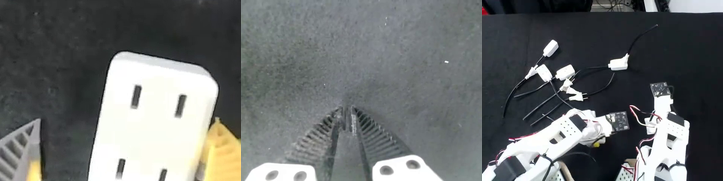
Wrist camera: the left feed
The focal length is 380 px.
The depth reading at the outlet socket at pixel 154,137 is 11.7cm.
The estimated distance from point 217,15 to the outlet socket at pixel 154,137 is 4.2cm.
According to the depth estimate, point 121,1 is 12.4cm from the camera.
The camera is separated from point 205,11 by 12.3cm.
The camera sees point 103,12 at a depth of 12.5cm.
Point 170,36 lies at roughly 12.6cm from the camera.
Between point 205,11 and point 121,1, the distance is 2.6cm.
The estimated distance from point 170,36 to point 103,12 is 2.3cm.
